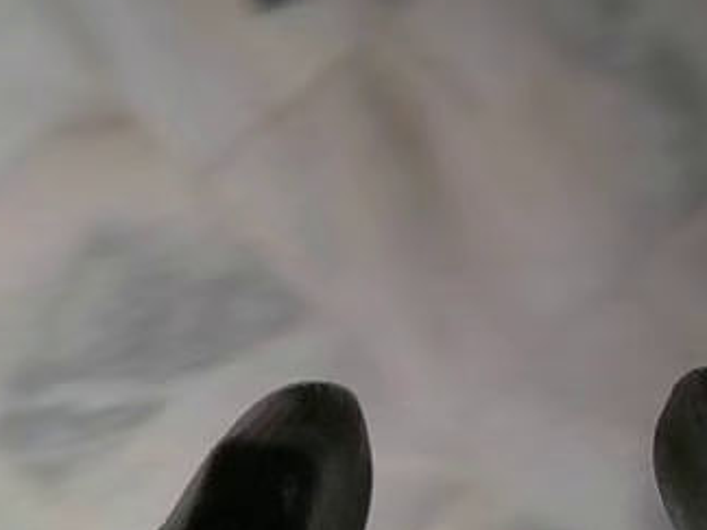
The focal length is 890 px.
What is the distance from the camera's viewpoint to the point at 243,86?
81.7cm

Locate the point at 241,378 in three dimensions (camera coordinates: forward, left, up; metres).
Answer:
(0.695, 0.086, -0.089)

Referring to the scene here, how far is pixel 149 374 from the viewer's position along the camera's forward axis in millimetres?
718

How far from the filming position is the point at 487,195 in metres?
0.77

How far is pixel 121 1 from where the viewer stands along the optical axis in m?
0.85

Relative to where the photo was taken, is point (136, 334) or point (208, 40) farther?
point (208, 40)

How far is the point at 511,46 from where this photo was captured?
80.3cm

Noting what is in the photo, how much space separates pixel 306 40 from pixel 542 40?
0.692 ft

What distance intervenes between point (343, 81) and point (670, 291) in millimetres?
340

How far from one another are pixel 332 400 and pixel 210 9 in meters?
0.79

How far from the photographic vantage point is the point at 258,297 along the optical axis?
2.399 ft

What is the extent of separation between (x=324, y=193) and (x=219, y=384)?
7.44 inches

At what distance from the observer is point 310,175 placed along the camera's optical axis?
0.78 metres

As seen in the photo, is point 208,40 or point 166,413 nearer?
point 166,413

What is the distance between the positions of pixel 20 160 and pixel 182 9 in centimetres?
19.6

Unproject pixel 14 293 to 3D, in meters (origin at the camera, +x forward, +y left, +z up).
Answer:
(0.785, 0.285, -0.026)

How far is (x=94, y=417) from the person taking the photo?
0.71 metres

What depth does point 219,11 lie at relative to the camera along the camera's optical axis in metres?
0.84

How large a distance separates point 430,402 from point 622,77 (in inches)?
13.63

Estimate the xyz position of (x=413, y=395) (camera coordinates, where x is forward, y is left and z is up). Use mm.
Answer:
(677, -47, -101)
